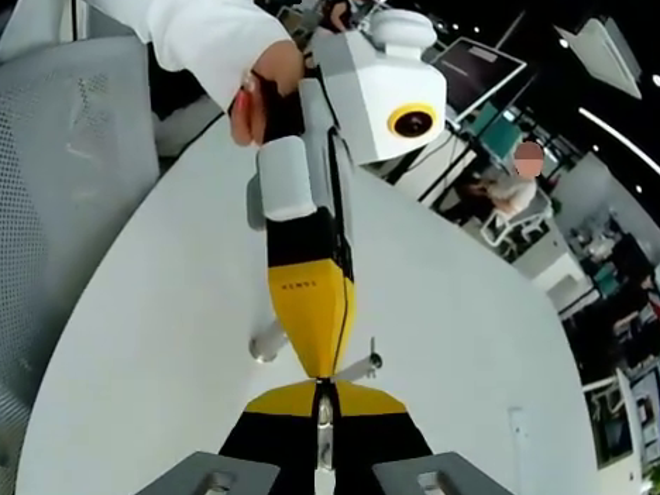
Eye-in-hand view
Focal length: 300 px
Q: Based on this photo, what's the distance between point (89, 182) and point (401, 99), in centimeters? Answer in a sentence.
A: Going straight from point (89, 182) to point (401, 99) covers 26.2 centimeters.
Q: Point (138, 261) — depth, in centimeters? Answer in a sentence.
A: Measured from the camera, point (138, 261) is 22.3 centimeters away.
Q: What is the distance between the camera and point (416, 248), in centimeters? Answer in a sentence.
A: Point (416, 248) is at a depth of 49.5 centimeters.
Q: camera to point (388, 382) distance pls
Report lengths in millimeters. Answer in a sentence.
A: The distance from the camera to point (388, 382) is 286 millimeters.
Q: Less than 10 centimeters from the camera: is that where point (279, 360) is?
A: no
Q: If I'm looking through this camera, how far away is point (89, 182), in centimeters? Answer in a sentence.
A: The depth of point (89, 182) is 20.2 centimeters.
